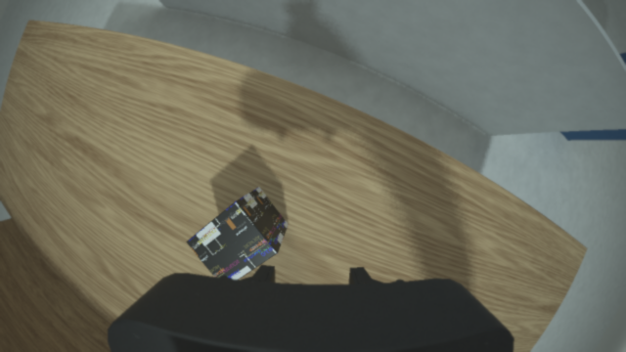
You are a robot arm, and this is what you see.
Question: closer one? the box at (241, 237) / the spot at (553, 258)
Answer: box at (241, 237)

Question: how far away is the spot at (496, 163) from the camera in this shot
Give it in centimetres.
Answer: 94.4

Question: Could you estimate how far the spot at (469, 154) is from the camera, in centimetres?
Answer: 94.2

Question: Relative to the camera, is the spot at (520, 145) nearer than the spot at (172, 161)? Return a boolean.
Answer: false

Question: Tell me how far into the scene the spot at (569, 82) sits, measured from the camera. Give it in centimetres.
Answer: 32.6

